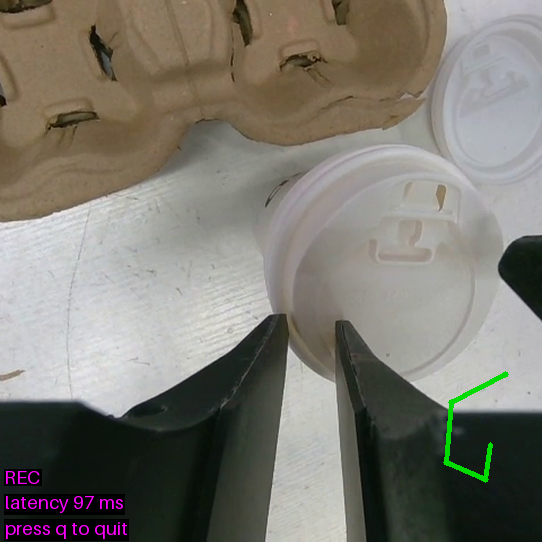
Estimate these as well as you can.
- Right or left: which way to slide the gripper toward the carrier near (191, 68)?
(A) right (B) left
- B
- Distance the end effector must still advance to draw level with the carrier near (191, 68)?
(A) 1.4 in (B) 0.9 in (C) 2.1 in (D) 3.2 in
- D
